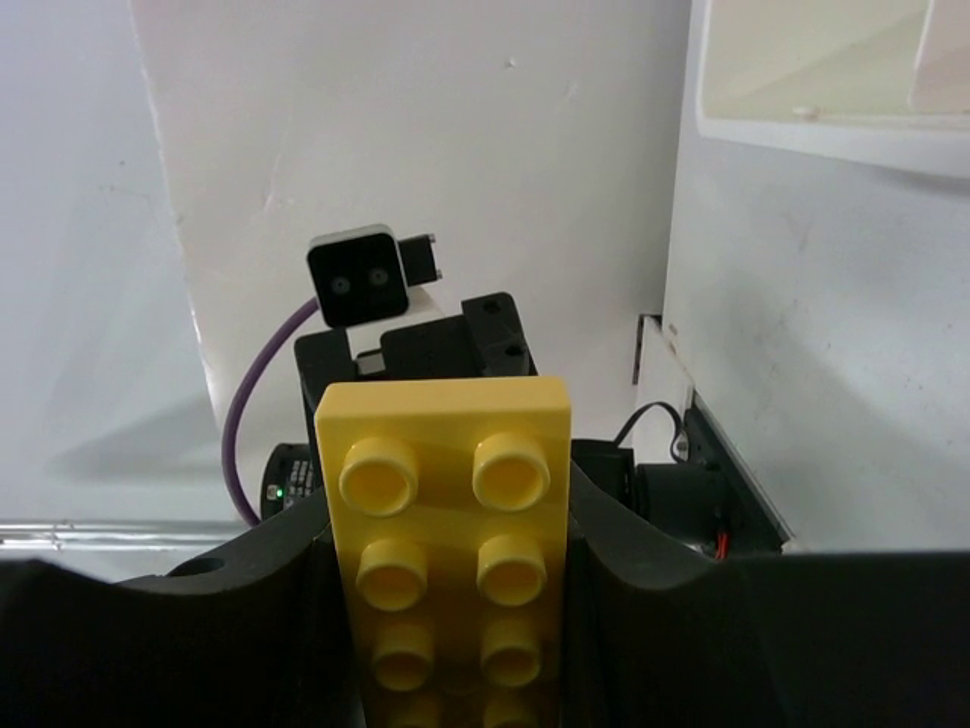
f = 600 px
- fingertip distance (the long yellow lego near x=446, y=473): 7 cm.
